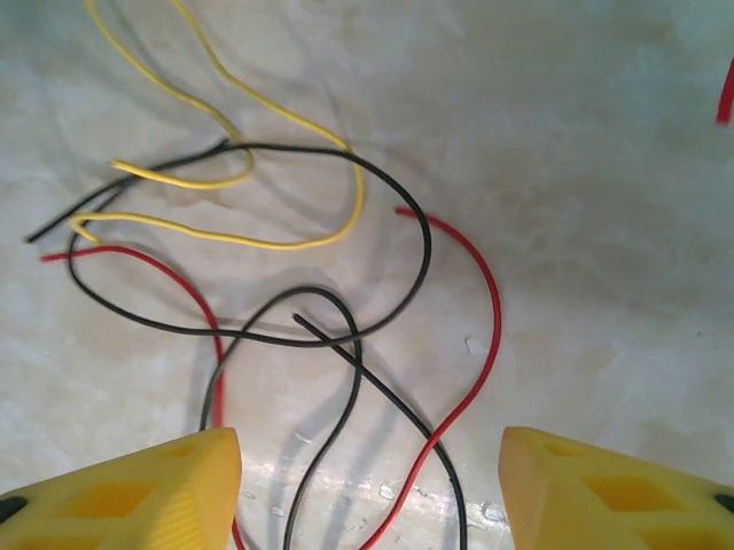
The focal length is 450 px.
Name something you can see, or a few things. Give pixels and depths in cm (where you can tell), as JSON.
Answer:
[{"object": "pale marbled table", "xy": [596, 138], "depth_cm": 19.2}, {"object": "yellow wire", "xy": [288, 245]}]

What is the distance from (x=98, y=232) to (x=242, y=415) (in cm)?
12.7

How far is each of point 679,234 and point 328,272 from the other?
0.15 meters

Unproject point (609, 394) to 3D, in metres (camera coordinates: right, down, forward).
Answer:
(0.102, 0.048, 0.188)

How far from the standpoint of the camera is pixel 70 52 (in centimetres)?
24.8

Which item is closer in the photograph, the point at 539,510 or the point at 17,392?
the point at 539,510

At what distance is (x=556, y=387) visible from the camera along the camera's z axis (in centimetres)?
19.2

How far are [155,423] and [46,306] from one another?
92 mm

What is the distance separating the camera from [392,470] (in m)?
0.20

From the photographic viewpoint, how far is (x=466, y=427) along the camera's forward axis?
20.0cm

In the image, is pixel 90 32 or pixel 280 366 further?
pixel 90 32

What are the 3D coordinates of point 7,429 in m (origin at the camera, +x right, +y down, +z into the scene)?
(-0.202, 0.084, 0.250)

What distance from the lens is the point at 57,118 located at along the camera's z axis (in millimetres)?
249

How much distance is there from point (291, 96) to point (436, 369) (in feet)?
0.48

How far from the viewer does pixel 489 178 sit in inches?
7.88

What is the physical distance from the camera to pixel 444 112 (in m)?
0.20

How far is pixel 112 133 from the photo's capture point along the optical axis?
241 mm

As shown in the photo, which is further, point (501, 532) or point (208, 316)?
point (208, 316)
